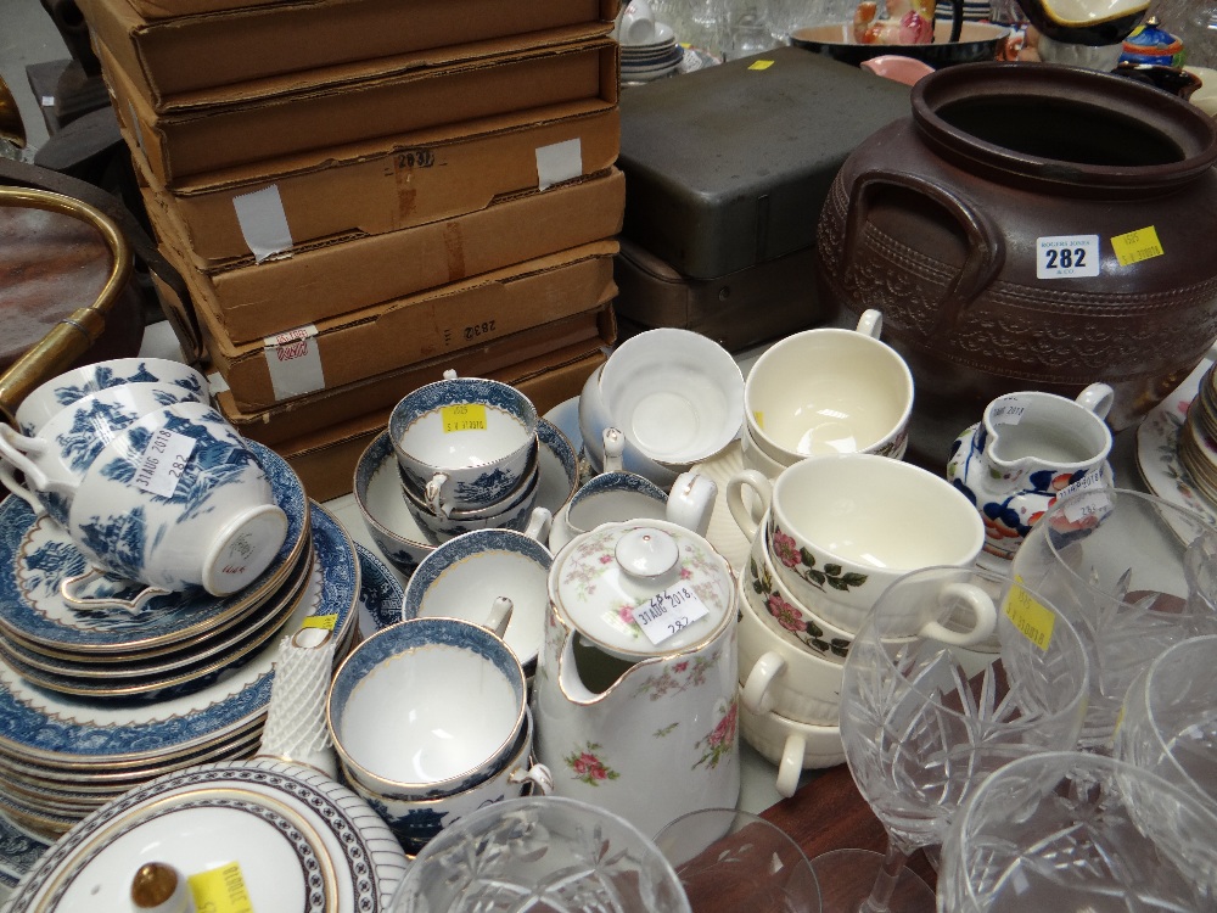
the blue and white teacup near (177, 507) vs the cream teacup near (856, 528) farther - The cream teacup
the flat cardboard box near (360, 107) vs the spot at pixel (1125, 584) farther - The flat cardboard box near (360, 107)
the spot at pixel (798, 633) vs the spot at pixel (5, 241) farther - The spot at pixel (5, 241)
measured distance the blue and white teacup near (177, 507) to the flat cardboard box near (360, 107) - 10 in
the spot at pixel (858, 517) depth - 24 in
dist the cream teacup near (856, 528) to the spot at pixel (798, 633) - 4 in
